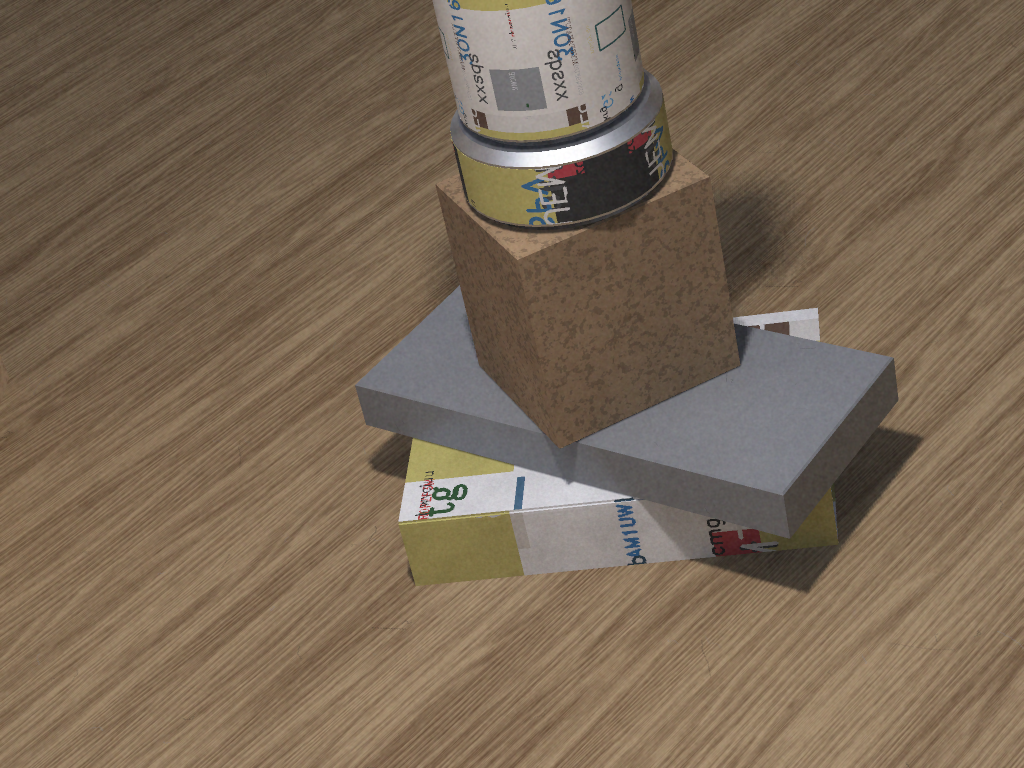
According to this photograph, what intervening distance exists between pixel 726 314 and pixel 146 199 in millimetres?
468

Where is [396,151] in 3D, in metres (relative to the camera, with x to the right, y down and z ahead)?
(-0.065, -0.131, 1.272)

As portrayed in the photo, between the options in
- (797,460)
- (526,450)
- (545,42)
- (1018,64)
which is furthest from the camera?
(1018,64)

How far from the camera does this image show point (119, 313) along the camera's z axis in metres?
1.19

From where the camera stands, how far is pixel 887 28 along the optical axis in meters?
1.28

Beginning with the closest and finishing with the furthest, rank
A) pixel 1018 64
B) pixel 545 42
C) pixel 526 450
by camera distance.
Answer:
pixel 545 42, pixel 526 450, pixel 1018 64

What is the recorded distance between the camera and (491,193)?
0.88 m

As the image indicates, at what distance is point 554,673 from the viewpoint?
0.90m

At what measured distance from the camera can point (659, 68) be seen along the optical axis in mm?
1293

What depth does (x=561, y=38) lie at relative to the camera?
833 millimetres

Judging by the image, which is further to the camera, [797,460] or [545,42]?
[797,460]

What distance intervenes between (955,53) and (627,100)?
43.4 centimetres

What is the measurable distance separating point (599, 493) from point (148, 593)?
8.24 inches

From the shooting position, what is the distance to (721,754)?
847 millimetres

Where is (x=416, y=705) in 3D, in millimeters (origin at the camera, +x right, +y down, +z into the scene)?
(-38, 128, 900)

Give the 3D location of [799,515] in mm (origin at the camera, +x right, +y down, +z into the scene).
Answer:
(113, 52, 887)

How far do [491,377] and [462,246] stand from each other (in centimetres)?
6.9

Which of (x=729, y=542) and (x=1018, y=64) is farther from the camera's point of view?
(x=1018, y=64)

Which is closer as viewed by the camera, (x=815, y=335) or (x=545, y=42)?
(x=545, y=42)

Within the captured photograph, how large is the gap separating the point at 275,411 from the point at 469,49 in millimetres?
295

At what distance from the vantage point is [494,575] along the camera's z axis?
37.53 inches

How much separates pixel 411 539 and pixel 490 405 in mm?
66

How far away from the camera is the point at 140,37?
1460 millimetres
